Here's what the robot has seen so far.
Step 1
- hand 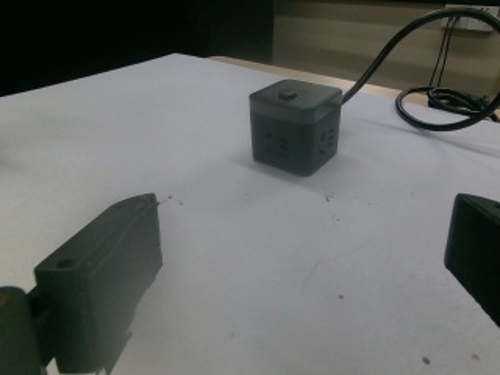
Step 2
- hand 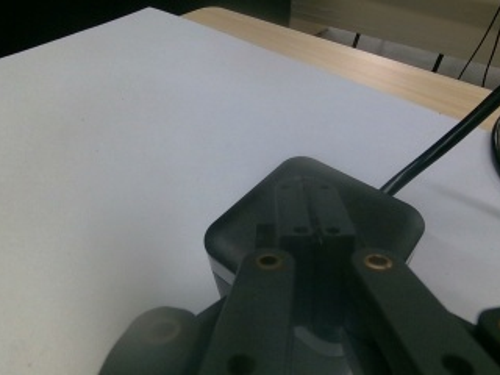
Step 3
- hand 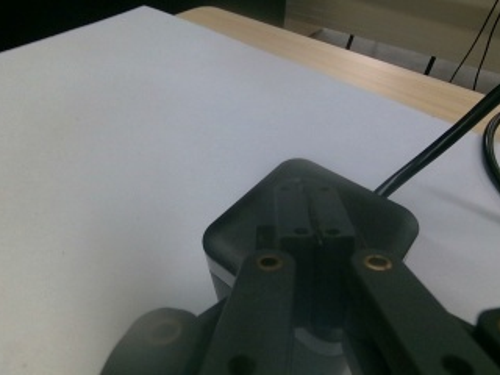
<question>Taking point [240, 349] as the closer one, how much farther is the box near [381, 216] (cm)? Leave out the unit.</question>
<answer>6.7</answer>
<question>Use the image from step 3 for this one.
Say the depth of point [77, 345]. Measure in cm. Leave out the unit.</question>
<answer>15.1</answer>
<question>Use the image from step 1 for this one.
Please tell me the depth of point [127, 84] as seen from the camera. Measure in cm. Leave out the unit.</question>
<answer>50.1</answer>
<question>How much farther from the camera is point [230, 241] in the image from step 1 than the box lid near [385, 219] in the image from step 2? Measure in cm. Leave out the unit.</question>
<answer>10.0</answer>
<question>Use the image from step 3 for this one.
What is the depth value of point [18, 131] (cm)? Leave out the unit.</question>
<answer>26.8</answer>
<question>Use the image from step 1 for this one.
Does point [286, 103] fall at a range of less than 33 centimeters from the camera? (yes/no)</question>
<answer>yes</answer>
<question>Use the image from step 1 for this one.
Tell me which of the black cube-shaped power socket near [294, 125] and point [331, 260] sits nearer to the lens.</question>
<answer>point [331, 260]</answer>
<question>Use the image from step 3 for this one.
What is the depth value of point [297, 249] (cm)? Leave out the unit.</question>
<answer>7.7</answer>
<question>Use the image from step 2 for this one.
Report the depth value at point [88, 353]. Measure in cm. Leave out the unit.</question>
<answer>14.9</answer>
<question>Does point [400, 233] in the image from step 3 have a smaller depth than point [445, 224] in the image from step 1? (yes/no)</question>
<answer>yes</answer>
